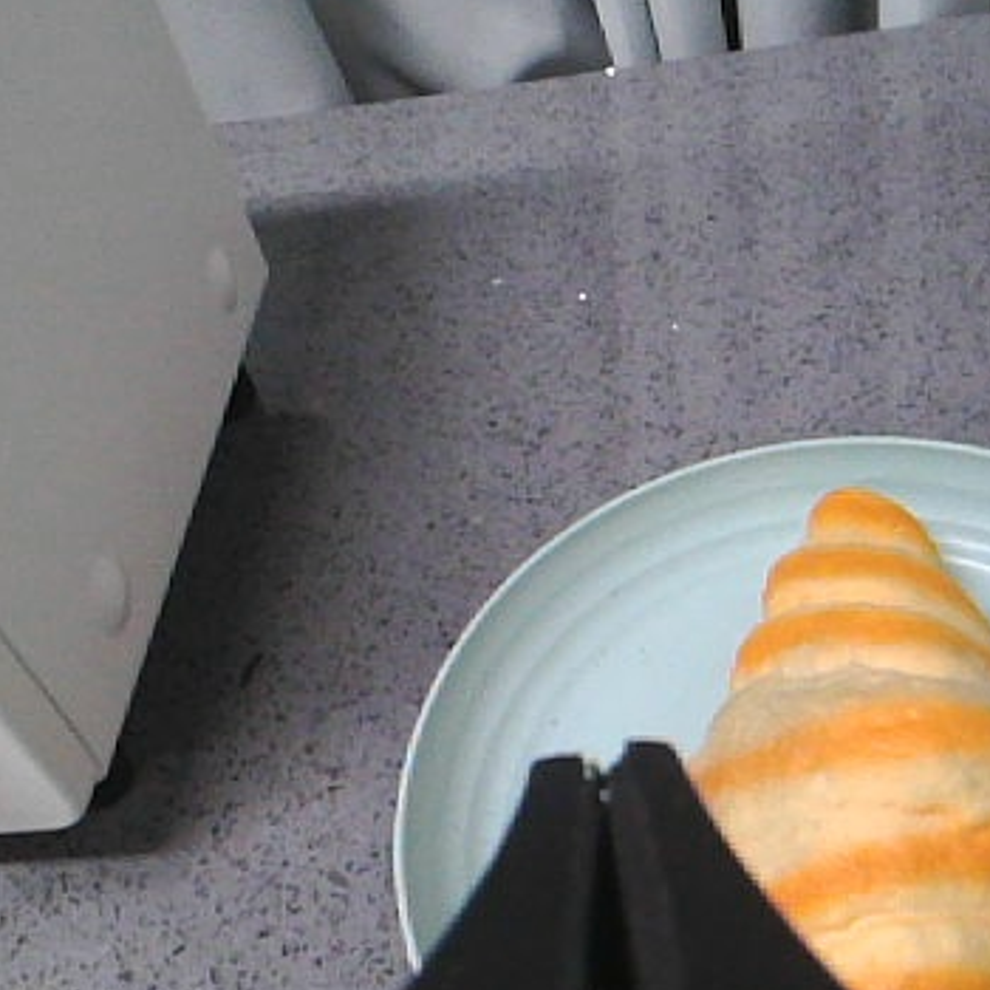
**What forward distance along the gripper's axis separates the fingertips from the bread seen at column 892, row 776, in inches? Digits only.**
5.3

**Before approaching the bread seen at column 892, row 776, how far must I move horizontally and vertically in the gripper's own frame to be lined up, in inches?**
2.2 to the right, 3.1 down

